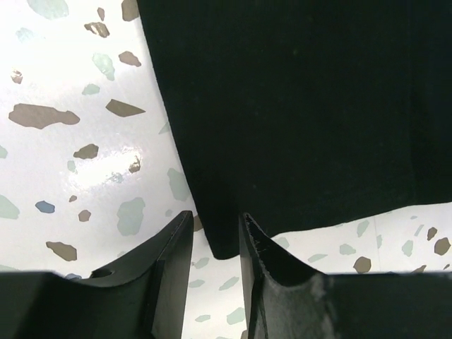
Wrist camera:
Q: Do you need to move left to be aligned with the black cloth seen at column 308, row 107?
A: no
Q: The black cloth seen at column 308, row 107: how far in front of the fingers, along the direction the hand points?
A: About 4.7 cm, forward only.
